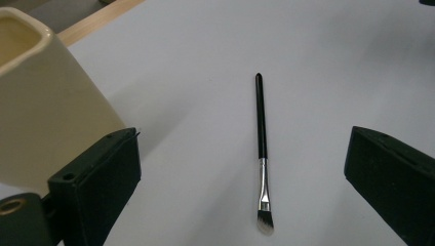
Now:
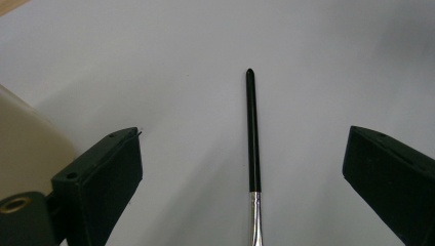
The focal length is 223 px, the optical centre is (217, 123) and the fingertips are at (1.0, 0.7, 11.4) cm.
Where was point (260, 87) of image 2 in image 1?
[267, 88]
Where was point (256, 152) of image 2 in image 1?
[264, 132]
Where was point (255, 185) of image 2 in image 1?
[263, 154]
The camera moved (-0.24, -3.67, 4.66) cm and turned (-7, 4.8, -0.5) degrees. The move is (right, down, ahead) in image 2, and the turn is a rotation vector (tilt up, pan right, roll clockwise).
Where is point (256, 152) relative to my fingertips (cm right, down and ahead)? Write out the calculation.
In image 1: (264, 132)
Lens distortion: small
Corrected for the turn = (264, 132) rotated by (7, -4.8, 0.5) degrees = (245, 105)
Disparity in y = 105 - 152 = -47 px
Pixels from centre = 105 - 123 = -18 px
Depth = (focal length · move down - pixels from centre · move ahead) / disparity = (223 · (-3.67) - (-18) · 4.66) / (-47) = (-818.41 - (-83.88)) / (-47) = -734.53 / (-47) = 15.6 cm
Right of the camera = (x - centre x) · depth / focal length = (256 - 217) · 15.6 / 223 = 2.7 cm
Down from the camera = (y - centre y) · depth / focal length = (152 - 123) · 15.6 / 223 = 2.0 cm
Offset = (right, down, depth) - fingertips = (2.7, 2.0, 15.6) - (1.0, 0.7, 11.4) = (1.7, 1.3, 4.2) cm
Between the fingers? no
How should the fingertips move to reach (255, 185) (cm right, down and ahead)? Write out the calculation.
In image 1: (263, 154)
Lens distortion: small
Corrected for the turn = (263, 154) rotated by (7, -4.8, 0.5) degrees = (243, 127)
Disparity in y = 127 - 185 = -58 px
Pixels from centre = 127 - 123 = 4 px
Depth = (focal length · move down - pixels from centre · move ahead) / disparity = (223 · (-3.67) - 4 · 4.66) / (-58) = (-818.41 - 18.64) / (-58) = -837.05 / (-58) = 14.4 cm
Right of the camera = (x - centre x) · depth / focal length = (255 - 217) · 14.4 / 223 = 2.5 cm
Down from the camera = (y - centre y) · depth / focal length = (185 - 123) · 14.4 / 223 = 4.0 cm
Offset = (right, down, depth) - fingertips = (2.5, 4.0, 14.4) - (1.0, 0.7, 11.4) = (1.5, 3.3, 3.0) cm
Between the fingers? no
